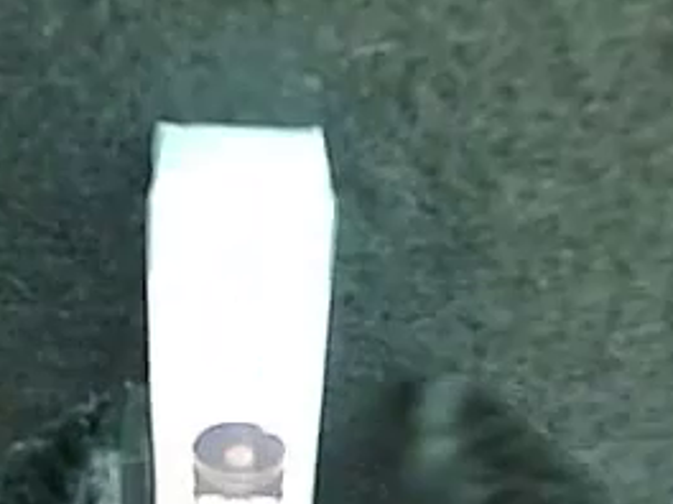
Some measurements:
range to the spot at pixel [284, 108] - 11.6 centimeters
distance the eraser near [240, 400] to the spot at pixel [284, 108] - 2.9 centimeters
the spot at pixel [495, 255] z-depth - 12.5 centimeters
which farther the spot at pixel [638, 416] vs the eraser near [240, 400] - The spot at pixel [638, 416]
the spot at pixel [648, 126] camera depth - 11.9 centimeters
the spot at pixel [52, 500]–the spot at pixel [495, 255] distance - 5.2 centimeters
